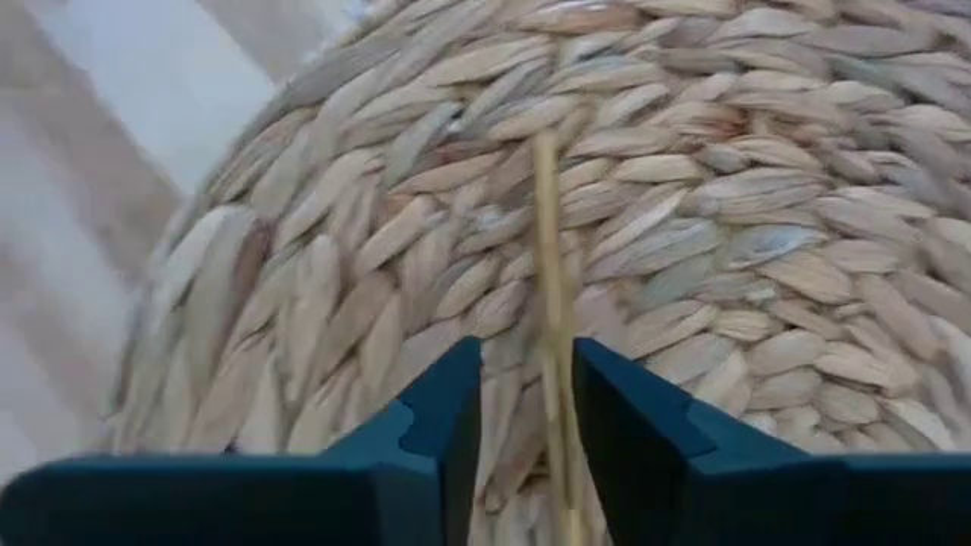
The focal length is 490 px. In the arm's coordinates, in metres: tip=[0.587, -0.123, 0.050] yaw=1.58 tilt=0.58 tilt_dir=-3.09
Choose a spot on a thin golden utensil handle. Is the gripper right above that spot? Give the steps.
Thin golden utensil handle: at (565, 452)
Spot straight below the gripper: (529, 369)
Error right in the picture ≈ 0.010 m
Error up in the picture ≈ -0.022 m
Picture right, in the arm's axes = (cos(yaw), sin(yaw)) = (cos(1.58), sin(1.58)) = (-0.009, 1.000)
Picture up, in the arm's axes = (-sin(yaw), cos(yaw)) = (-1.000, -0.009)
Move = error right * picture right + error up * picture up = 0.010 * (-0.009, 1.000) + (-0.022) * (-1.000, -0.009) = (0.022, 0.010) m
Target = tip + move = (0.587, -0.123) + (0.022, 0.010) = (0.609, -0.113) m
Distance to move = sqrt(0.022^2 + 0.010^2) = 0.024 m
Lined up (within 0.02 m)? 0.024 >= 0.02, so no
